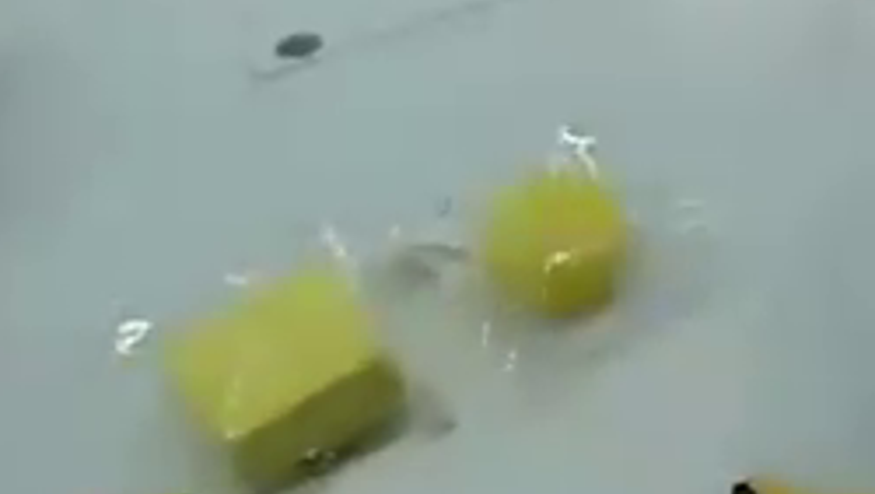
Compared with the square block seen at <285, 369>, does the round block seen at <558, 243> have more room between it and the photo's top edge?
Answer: no
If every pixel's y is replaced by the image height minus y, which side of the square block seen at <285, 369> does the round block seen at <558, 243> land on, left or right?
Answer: right
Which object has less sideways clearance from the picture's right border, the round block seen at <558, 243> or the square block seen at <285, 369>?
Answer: the round block
